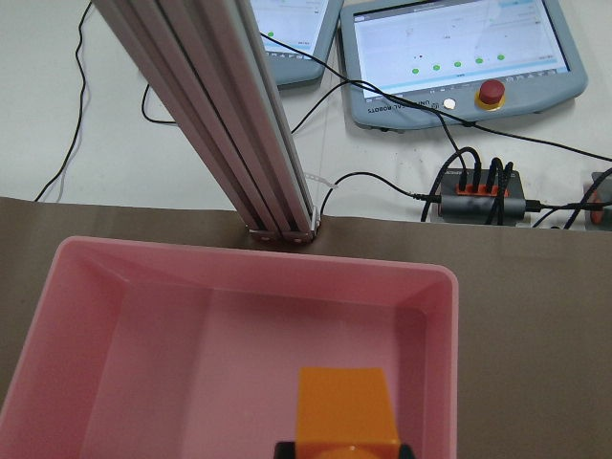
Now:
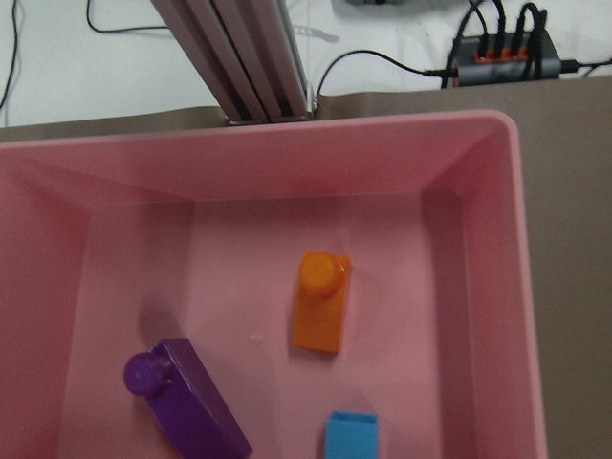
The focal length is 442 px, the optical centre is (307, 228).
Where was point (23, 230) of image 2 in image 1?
[76, 302]
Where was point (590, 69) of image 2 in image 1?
[551, 210]
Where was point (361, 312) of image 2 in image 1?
hidden
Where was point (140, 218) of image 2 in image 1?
[166, 296]
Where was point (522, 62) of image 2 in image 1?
[493, 198]
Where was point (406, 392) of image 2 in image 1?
out of view
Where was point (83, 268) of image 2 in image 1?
[114, 332]
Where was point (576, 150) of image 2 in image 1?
[521, 288]
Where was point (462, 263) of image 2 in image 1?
[421, 370]
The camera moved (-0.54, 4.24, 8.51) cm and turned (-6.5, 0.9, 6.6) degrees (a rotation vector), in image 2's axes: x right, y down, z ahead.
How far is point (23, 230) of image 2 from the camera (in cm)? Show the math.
Match in image 1: (76, 302)
Lens distortion: small
Without the rotation = (76, 302) rotated by (6.5, -0.9, -6.6) degrees = (78, 278)
Shift in x = 78 − 23 = 55 px
Pixels from centre = 78 − 307 = -229 px
Depth = (focal length × move right − pixels from centre × move ahead) / shift = (442 × (-0.54) − (-229) × 8.51) / 55 = (-238.68 − (-1948.79)) / 55 = 1710.11 / 55 = 31.1 cm
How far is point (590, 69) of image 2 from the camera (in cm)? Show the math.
Match in image 1: (551, 210)
Lens distortion: small
Without the rotation = (551, 210) rotated by (6.5, -0.9, -6.6) degrees = (539, 132)
Shift in y = 132 − 69 = 63 px
Pixels from centre = 132 − 228 = -96 px
Depth = (focal length × move down − pixels from centre × move ahead) / shift = (442 × 4.24 − (-96) × 8.51) / 63 = (1874.08 − (-816.96)) / 63 = 2691.04 / 63 = 42.7 cm
